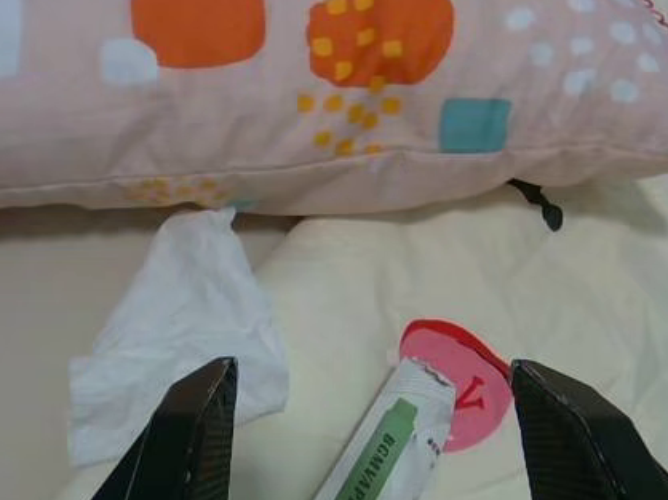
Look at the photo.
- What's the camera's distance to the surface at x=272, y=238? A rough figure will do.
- About 37cm from the camera.
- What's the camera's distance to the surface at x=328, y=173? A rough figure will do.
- About 33cm from the camera.
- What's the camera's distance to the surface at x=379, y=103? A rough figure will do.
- About 31cm from the camera.
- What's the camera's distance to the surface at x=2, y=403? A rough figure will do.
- About 32cm from the camera.
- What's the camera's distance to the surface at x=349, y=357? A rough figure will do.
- About 32cm from the camera.
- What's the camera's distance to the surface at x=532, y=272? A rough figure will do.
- About 39cm from the camera.
